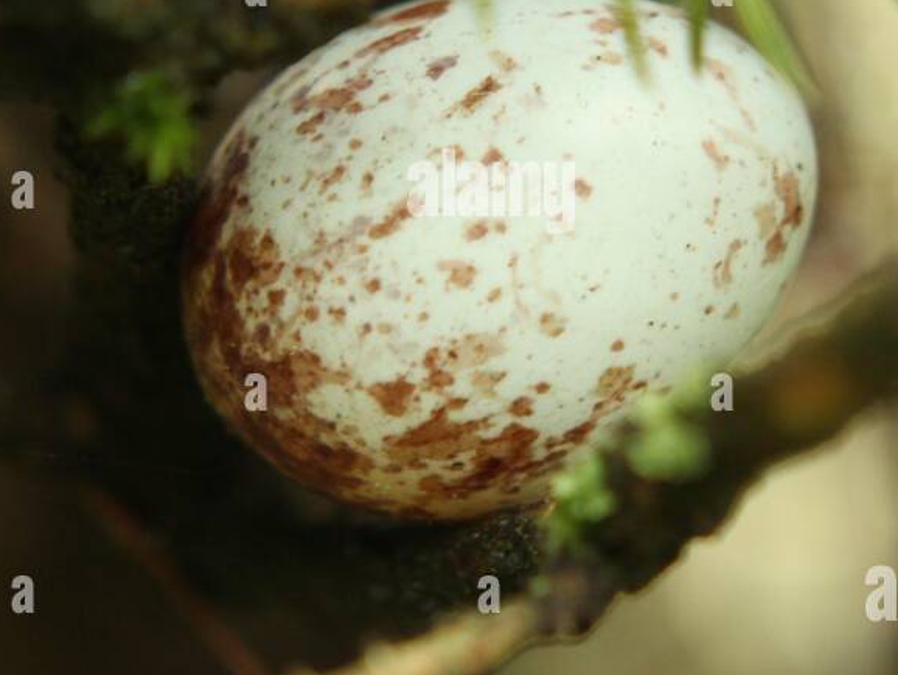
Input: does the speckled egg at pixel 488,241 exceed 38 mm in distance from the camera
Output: yes
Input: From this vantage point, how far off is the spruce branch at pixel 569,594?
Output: 6.1 cm or so.
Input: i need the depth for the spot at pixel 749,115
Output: It's 6.9 cm away.
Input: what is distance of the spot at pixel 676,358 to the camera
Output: I'd say 6.8 cm.
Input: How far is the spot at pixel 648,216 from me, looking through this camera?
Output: I'd estimate 6.6 cm.
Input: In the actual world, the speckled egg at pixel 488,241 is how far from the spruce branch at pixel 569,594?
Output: Somewhere around 1.0 cm.
